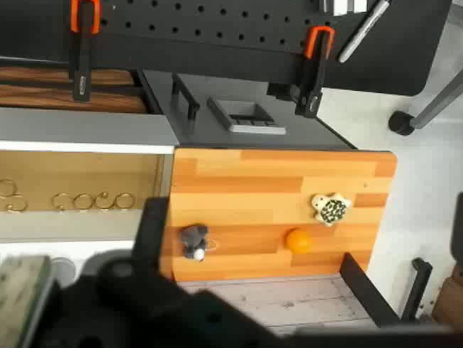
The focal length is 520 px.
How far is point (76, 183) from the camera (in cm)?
86.0
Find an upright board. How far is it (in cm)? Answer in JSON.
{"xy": [270, 300], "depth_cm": 93.1}
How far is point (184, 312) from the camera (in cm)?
9.2
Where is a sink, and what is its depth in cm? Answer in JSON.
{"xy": [28, 228], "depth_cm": 85.6}
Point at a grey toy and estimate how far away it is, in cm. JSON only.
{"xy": [193, 241], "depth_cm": 85.7}
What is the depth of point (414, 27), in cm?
67.1
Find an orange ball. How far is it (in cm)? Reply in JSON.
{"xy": [299, 241], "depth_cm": 91.8}
